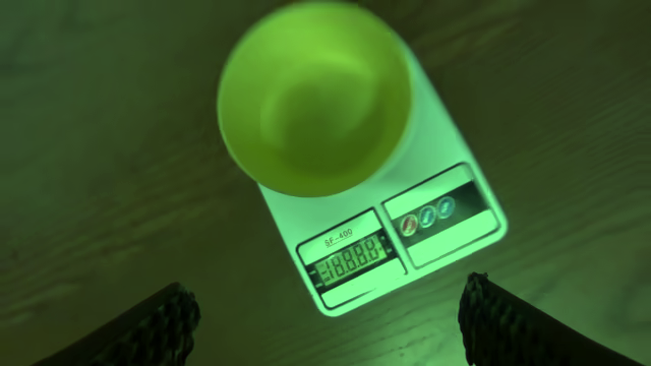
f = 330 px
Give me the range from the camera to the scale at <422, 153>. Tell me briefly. Roughly 24.4 centimetres.
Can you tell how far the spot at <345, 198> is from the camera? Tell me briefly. Close to 25.0 centimetres.
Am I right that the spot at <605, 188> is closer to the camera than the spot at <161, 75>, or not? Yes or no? yes
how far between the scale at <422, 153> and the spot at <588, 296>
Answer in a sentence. It's about 15.7 centimetres.
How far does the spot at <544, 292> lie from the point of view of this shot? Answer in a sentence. Its depth is about 24.0 centimetres.
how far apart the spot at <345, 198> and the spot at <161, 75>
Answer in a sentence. It comes to 21.9 centimetres.
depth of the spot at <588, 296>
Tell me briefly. Close to 23.4 centimetres.
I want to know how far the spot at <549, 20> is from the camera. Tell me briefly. Looks like 25.9 centimetres.
